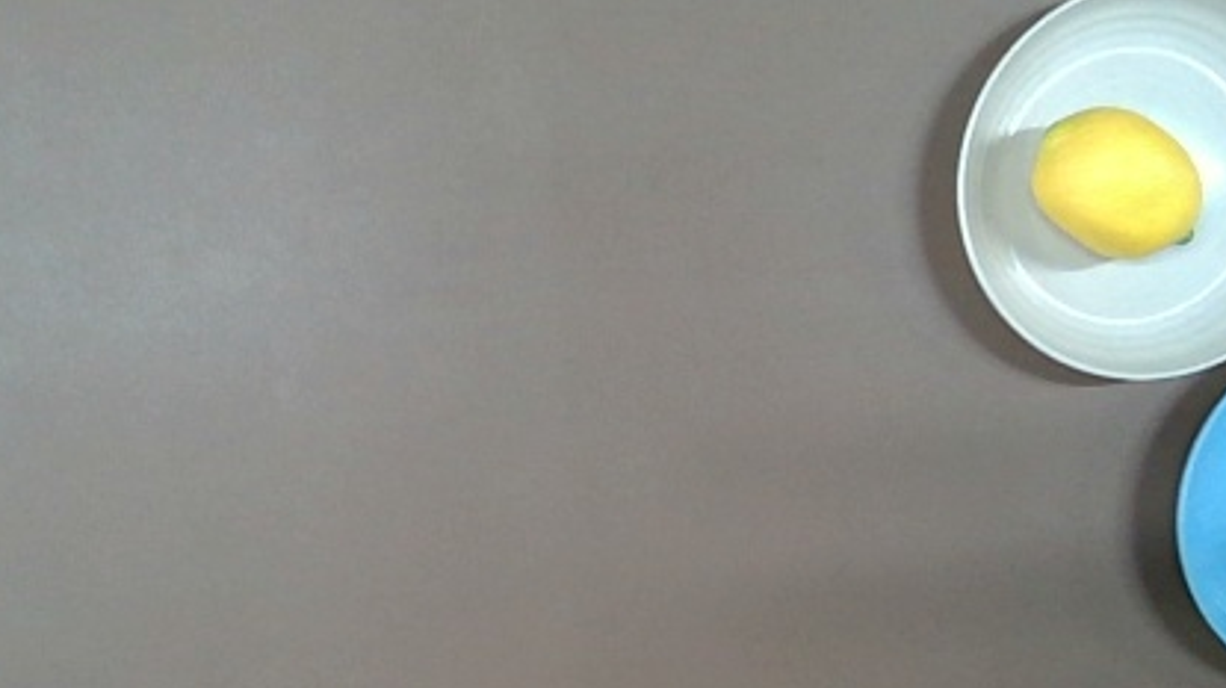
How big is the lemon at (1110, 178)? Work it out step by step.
True size ≈ 8.3 cm
Edge pixels: (1044, 134), (1192, 232)
Size in the image = √((1192 - 1044)² + (232 - 134)²) = 178 px
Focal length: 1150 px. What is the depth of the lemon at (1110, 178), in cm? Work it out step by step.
Depth = focal length × true size / size in the image = 1150 × 8.3 / 178 = 53.6 cm
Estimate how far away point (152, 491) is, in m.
0.61
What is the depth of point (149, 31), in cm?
57.5
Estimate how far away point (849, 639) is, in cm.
62.4
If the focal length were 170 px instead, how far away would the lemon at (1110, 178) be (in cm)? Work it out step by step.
Depth = focal length × true size / size in the image = 170 × 8.3 / 178 = 7.9 cm
